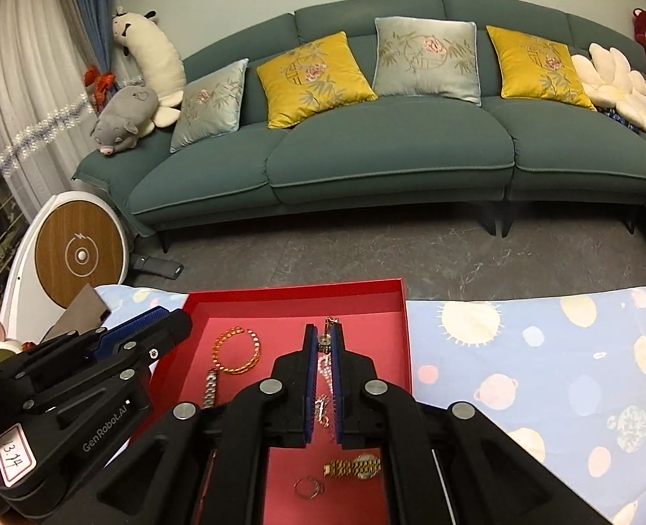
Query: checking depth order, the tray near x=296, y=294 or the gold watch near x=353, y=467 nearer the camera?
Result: gold watch
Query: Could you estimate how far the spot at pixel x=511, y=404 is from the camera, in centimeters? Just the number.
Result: 17.5
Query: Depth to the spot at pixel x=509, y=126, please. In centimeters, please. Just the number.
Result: 59.3
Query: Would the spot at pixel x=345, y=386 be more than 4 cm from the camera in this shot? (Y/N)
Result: Y
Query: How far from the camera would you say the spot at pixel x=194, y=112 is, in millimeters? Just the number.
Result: 1047
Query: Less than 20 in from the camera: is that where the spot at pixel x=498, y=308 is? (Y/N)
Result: Y
